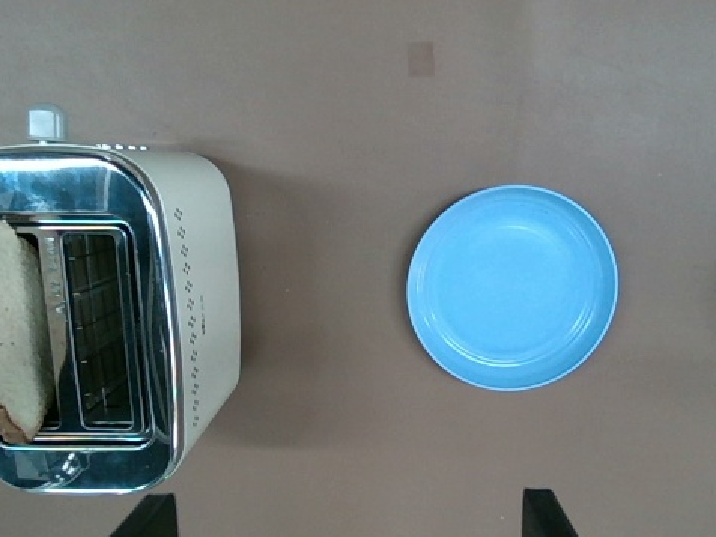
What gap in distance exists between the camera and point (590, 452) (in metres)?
0.588

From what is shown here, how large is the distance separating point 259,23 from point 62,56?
18.4 centimetres

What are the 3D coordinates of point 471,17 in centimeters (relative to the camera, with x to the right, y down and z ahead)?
(10.2, -22.4, 51.8)

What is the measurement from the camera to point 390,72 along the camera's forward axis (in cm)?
53.2

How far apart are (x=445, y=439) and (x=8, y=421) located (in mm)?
388

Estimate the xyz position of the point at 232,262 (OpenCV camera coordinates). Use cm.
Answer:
(-11.4, -0.5, 54.2)

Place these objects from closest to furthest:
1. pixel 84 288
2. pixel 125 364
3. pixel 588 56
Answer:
pixel 84 288, pixel 125 364, pixel 588 56

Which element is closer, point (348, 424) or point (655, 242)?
point (655, 242)

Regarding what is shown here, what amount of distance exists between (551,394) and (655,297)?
141 mm

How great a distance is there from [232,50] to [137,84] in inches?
3.70

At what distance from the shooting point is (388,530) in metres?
0.620

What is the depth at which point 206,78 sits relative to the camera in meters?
0.544

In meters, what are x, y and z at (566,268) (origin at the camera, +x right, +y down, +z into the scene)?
(0.200, 0.000, 0.548)

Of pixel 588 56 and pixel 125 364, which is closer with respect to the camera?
pixel 125 364

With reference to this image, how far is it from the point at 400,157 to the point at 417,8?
13.1 centimetres

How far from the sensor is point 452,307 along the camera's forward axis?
564 mm

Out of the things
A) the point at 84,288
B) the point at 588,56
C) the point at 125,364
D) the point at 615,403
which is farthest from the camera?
the point at 615,403

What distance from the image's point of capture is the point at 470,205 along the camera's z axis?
1.744 ft

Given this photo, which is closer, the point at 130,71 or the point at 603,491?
the point at 130,71

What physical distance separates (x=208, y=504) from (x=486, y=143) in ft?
1.550

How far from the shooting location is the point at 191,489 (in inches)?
24.59

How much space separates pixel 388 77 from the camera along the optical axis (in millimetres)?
533

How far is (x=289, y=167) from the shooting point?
55.4 cm
